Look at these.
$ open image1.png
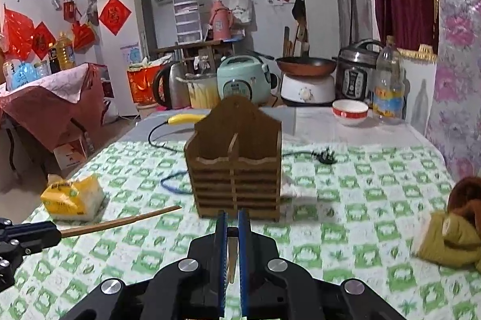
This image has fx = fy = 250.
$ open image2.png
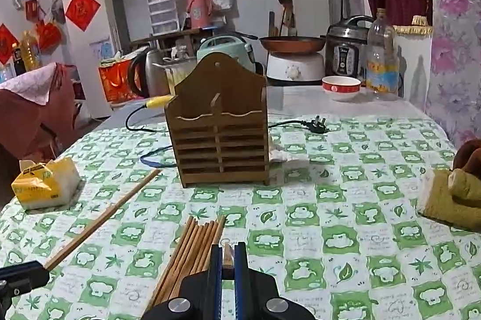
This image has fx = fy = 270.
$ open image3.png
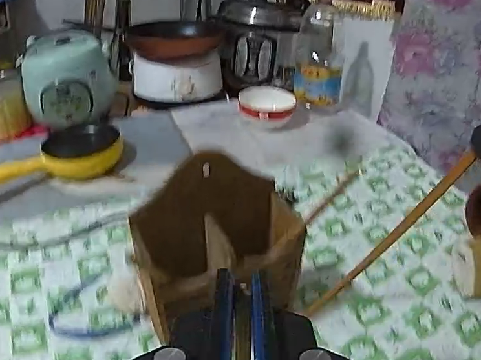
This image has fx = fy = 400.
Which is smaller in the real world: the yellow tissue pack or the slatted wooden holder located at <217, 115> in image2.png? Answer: yellow tissue pack
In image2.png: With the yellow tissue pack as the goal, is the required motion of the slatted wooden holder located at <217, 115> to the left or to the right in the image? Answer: left
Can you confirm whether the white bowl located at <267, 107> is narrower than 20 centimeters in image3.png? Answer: yes
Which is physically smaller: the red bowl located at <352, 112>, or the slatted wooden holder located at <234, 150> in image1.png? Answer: red bowl
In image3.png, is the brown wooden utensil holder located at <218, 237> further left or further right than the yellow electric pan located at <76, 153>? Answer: right
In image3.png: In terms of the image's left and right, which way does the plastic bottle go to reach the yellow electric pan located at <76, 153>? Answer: left
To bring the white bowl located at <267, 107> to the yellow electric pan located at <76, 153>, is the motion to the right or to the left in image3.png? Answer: left
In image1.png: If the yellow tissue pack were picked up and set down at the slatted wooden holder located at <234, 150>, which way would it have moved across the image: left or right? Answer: right
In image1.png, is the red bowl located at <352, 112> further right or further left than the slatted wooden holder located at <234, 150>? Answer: right
